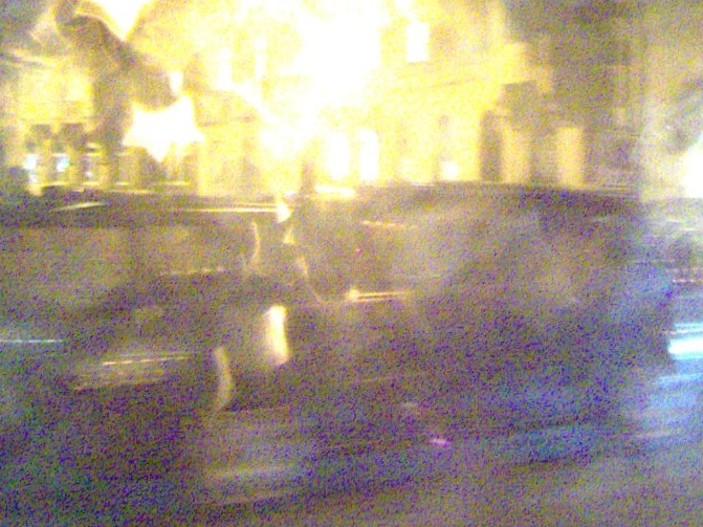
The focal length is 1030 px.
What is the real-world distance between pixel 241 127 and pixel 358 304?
40.1m

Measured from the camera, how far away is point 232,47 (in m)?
44.0

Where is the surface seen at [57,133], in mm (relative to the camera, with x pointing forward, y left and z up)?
(53187, 15331, 6496)

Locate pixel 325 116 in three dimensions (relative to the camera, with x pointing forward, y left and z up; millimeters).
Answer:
(37889, 973, 5246)

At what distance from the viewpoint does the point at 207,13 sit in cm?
4594

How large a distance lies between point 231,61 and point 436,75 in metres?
15.1

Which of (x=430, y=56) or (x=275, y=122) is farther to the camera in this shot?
(x=275, y=122)

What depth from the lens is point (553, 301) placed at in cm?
538

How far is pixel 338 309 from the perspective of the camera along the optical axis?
474 cm

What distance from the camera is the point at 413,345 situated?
16.3 feet

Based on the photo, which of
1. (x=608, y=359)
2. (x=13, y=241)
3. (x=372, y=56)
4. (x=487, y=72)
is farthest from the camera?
(x=372, y=56)

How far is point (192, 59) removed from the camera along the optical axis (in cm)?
4872

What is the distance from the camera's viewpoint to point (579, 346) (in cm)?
547

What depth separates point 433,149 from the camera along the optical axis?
32.3 meters

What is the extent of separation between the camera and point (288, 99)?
130ft

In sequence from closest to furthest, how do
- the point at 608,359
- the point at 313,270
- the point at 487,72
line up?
the point at 313,270
the point at 608,359
the point at 487,72

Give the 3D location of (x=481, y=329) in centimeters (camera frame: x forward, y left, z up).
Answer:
(508, -63, -30)

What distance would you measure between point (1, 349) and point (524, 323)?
4.14 meters

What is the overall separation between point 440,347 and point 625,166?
7.29 m

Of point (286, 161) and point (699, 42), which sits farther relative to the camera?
point (286, 161)

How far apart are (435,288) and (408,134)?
92.6 feet

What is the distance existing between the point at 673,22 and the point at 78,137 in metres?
36.0

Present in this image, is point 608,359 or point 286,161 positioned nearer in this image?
point 608,359
